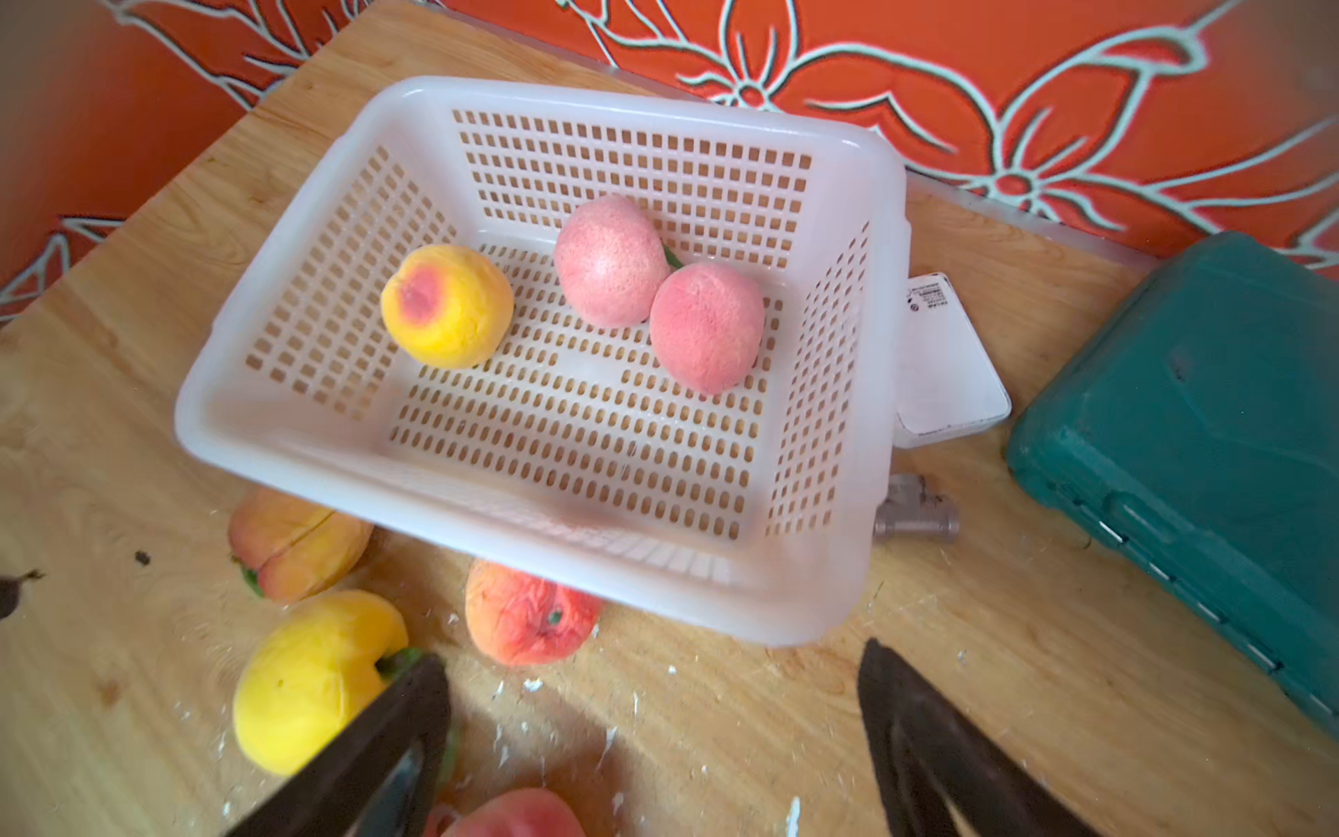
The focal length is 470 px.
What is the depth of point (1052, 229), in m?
0.364
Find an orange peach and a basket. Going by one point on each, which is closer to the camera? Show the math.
Orange peach: at (527, 617), depth ≈ 22.8 cm
Basket: at (685, 503), depth ≈ 30.1 cm
Comparison: 22.8 < 30.1
Answer: orange peach
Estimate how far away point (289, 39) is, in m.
0.543
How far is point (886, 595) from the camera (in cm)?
27.6
